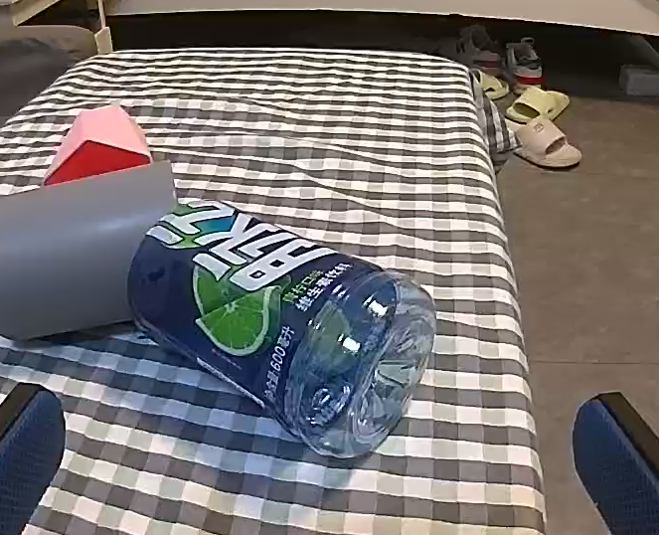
> How far does the spot at column 96, row 150 lie from the point of view of this shot in mm? Reply in plain English.
About 322 millimetres.
> Which has more distance from the camera: the spot at column 38, row 62 or the spot at column 576, row 159? Reply in plain English.
I'd go with the spot at column 576, row 159.
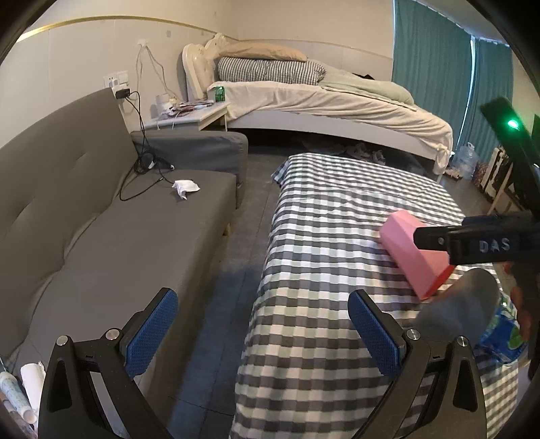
> How far does the spot at column 379, row 352 lie from the point of view of this shot in mm? Reply in plain English.
About 68 millimetres.
> Which has more distance from the camera: the spot at column 226, row 59 or the spot at column 392, row 334? Reply in plain English.
I'd go with the spot at column 226, row 59.
